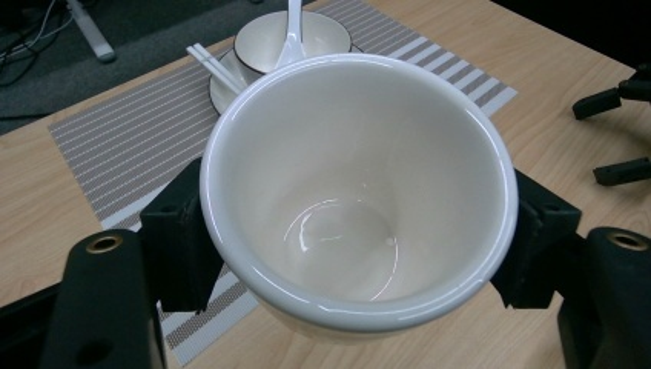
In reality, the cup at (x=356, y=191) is 7 centimetres wide.
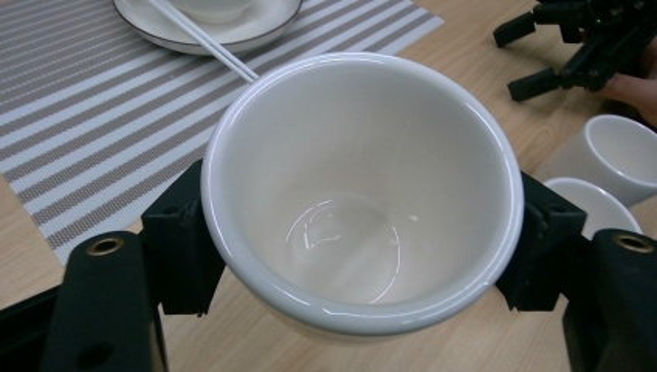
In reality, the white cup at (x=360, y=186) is 7 centimetres wide.
